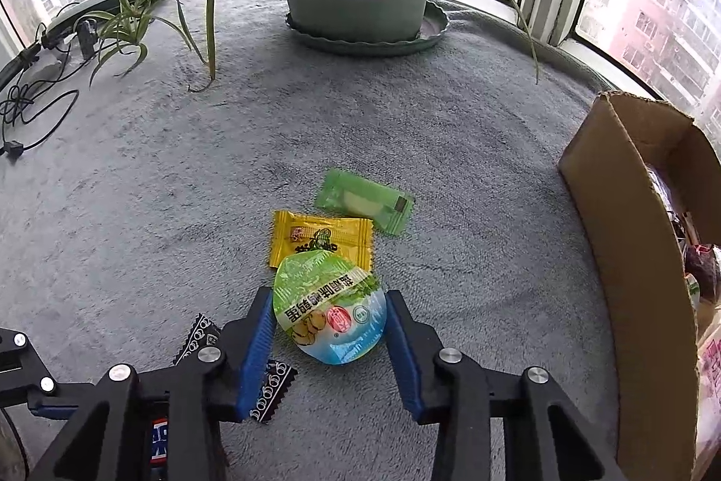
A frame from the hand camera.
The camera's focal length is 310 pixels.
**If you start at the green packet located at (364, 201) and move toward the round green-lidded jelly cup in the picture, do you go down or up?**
down

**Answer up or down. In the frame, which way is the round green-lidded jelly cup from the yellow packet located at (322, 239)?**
down

